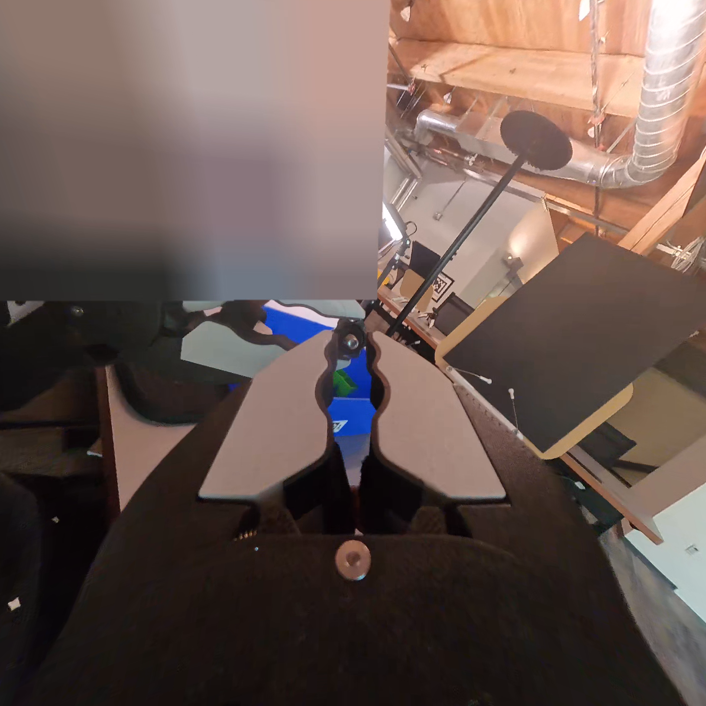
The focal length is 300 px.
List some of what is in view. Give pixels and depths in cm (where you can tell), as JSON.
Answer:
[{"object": "screw", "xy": [350, 340], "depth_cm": 16.0}, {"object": "stand", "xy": [475, 226]}, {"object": "blue bin", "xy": [353, 412], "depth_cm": 46.0}]

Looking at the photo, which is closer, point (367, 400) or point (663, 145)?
point (367, 400)

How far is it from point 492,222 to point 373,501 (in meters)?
5.708

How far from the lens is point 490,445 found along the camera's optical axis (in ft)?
0.248

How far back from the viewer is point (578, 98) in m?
2.740

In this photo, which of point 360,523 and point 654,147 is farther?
point 654,147

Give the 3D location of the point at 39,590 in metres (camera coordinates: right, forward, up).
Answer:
(-0.215, 0.205, -0.164)

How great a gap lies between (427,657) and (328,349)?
0.086m

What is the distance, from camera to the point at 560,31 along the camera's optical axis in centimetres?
275.5

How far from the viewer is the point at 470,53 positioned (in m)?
3.540

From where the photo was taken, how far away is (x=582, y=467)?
147.0 cm

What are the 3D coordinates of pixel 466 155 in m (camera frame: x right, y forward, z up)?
(1.605, 4.240, 2.782)

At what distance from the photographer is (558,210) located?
438.7 centimetres

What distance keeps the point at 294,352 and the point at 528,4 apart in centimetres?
441.7

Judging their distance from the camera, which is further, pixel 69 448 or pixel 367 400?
pixel 69 448

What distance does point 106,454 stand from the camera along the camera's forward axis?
0.281m

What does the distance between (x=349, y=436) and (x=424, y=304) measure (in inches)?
76.37

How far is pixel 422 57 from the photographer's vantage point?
3994 mm
